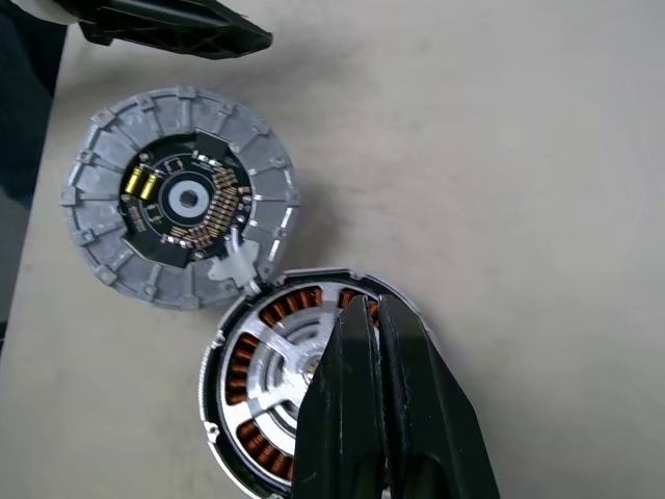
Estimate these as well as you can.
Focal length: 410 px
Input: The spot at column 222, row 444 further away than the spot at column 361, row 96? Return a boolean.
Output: false
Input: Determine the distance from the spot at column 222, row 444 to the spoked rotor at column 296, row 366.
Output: about 3.6 cm
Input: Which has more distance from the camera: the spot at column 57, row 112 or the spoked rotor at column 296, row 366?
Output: the spot at column 57, row 112
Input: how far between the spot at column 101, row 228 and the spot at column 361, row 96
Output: about 15.9 cm
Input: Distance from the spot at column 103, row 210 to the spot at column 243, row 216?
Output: about 5.1 cm
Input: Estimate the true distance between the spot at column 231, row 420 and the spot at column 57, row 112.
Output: about 24.0 cm
